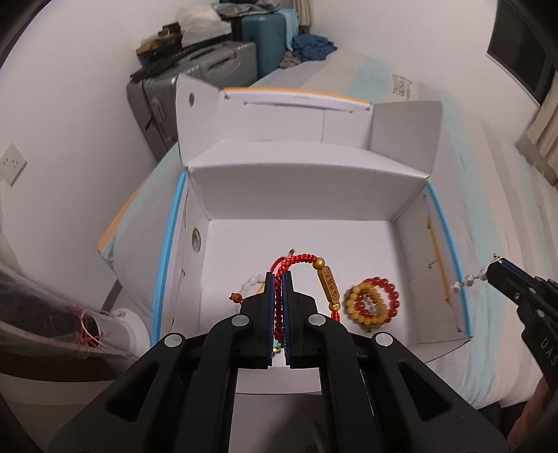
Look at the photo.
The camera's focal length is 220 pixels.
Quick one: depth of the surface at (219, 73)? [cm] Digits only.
52.2
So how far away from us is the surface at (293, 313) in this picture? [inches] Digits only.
3.3
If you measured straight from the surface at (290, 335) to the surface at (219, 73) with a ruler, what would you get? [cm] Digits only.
71.7
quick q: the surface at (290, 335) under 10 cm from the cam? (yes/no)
Yes
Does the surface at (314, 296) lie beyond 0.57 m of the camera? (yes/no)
No
